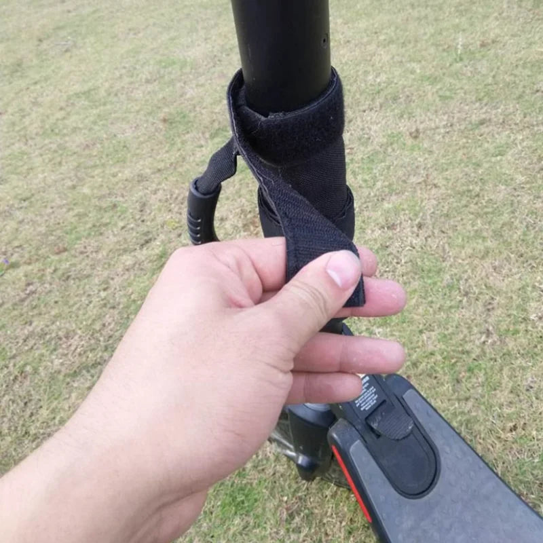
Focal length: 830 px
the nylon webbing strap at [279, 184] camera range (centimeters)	39.5
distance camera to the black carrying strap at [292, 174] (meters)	0.407
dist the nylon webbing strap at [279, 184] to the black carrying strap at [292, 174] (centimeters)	1.5
